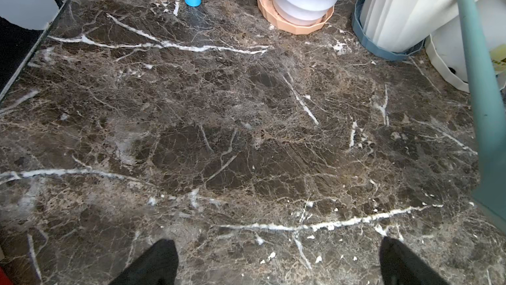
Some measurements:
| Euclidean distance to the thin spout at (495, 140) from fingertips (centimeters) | 19.5 |
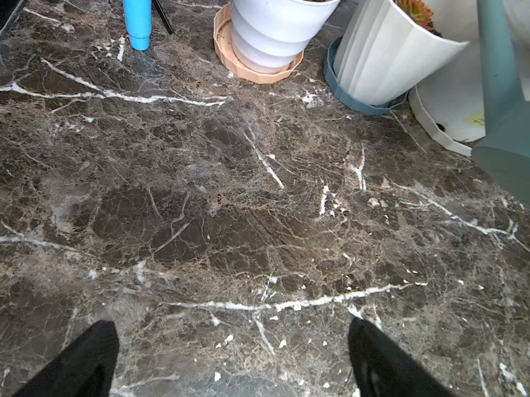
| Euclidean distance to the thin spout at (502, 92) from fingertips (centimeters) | 27.6 |
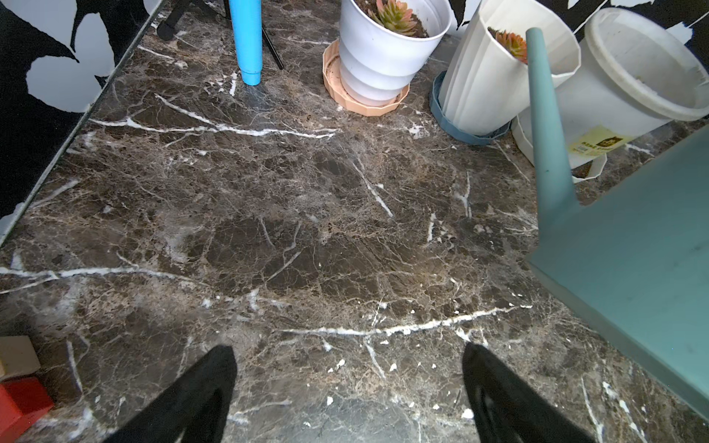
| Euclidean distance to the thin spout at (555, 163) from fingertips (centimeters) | 19.6 |
